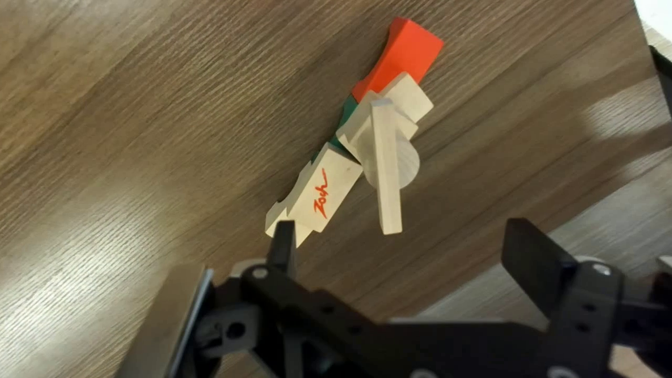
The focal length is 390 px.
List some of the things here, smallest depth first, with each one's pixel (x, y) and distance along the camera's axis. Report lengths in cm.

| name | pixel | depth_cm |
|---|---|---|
| wooden block | [384, 129] | 19.1 |
| wooden block | [408, 161] | 21.7 |
| wooden block | [410, 48] | 25.0 |
| wooden block | [404, 92] | 25.2 |
| wooden block | [327, 182] | 27.1 |
| wooden block | [350, 104] | 27.9 |

